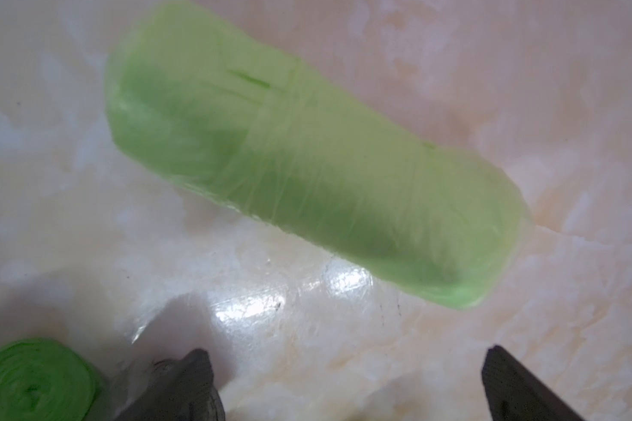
Determine whether the green roll located at x=13, y=407 is positioned to the right of the gripper in the frame. (Y/N)
N
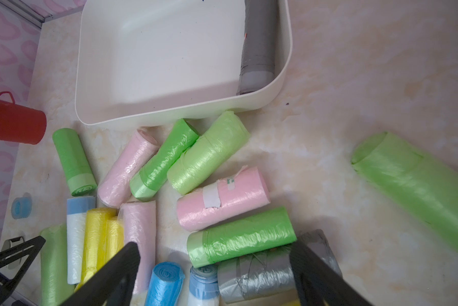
Determine whether the green roll located at x=226, y=136 is positioned to the right of the gripper in the frame. (Y/N)
Y
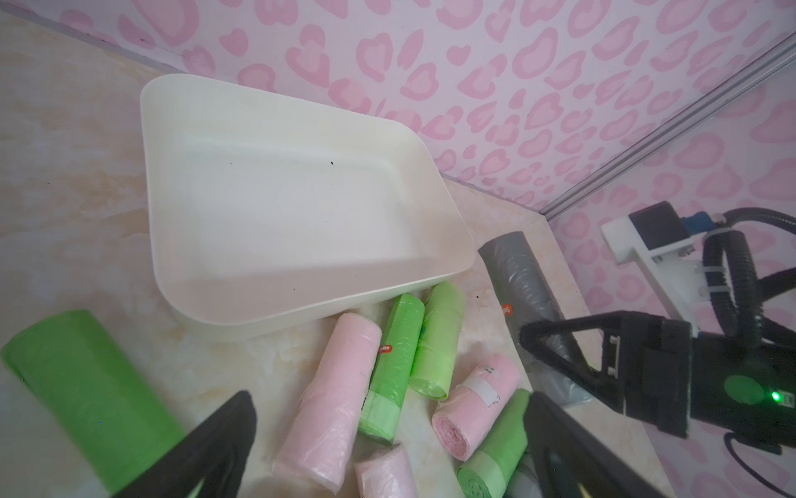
Determine whether the light green roll located at x=435, y=357 is positioned to the right of the gripper in the frame. (Y/N)
Y
